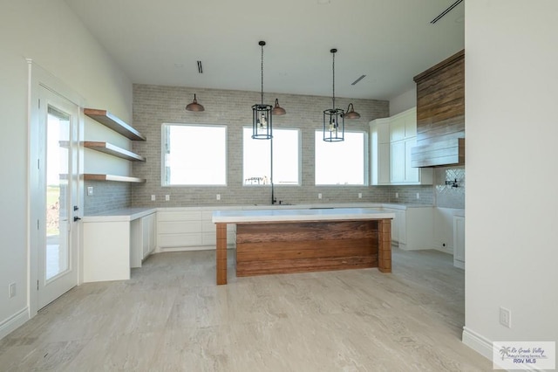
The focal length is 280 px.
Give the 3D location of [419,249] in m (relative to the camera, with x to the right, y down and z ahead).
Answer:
(2.71, 1.22, 5.31)

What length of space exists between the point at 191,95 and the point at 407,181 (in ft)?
15.7

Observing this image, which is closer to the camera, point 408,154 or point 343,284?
point 343,284

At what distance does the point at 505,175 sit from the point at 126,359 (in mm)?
2889

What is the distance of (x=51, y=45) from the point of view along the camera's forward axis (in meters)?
2.88

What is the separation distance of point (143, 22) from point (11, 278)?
3.10 m

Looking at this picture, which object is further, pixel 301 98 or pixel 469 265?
pixel 301 98

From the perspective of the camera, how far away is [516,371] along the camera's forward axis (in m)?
1.75

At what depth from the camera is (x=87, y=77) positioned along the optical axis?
367cm

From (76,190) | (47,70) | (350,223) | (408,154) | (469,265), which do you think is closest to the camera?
(469,265)

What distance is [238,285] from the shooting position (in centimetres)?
343

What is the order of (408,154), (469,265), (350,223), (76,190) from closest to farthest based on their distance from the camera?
1. (469,265)
2. (76,190)
3. (350,223)
4. (408,154)

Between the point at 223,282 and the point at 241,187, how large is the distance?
2744mm

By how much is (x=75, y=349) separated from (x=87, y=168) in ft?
7.86

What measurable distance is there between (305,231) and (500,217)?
2413 mm

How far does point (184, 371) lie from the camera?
1816 mm

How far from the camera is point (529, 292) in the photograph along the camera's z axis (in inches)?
66.7

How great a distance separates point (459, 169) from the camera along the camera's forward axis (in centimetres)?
481

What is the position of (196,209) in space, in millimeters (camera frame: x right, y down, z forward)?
(-1565, 439, 5238)

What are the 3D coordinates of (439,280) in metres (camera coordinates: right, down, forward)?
(2.10, 1.23, 3.60)

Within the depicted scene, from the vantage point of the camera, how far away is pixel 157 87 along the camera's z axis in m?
5.61

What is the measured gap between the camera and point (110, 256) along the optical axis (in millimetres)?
3607

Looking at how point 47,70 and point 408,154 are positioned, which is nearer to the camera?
point 47,70
